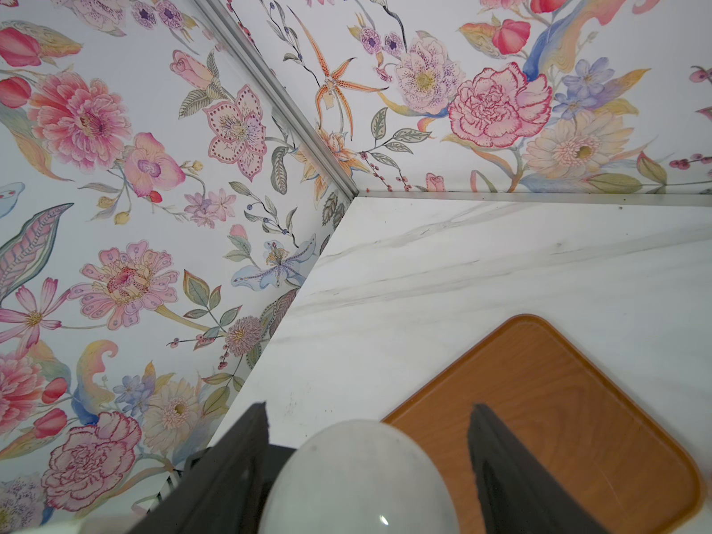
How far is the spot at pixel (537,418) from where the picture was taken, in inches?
Its depth is about 13.7 in.

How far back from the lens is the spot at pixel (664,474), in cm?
The spot at pixel (664,474) sits about 27.2 cm away.

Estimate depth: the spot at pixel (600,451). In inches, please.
About 12.0 in from the camera.

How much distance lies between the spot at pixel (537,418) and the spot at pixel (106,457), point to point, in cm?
It comes to 74.6 cm.

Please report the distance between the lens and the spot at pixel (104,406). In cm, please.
Maybe 57.9 cm.

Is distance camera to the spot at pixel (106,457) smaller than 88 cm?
Yes

